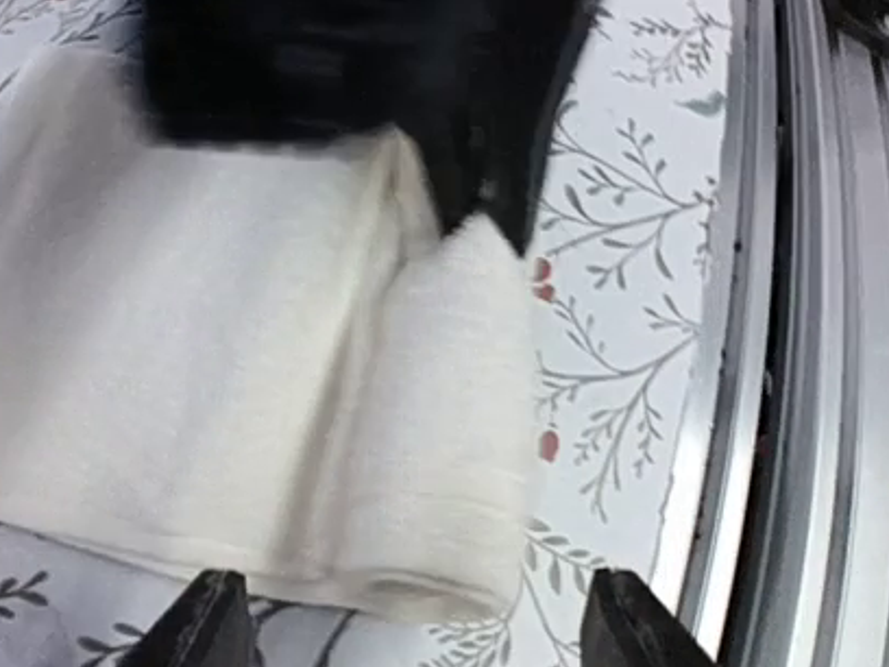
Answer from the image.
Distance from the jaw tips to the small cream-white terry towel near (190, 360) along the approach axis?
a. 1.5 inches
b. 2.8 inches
b. 2.8 inches

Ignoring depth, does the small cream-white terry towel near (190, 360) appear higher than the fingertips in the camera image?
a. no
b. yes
b. yes

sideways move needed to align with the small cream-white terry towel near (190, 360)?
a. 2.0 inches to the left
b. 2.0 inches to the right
a. 2.0 inches to the left

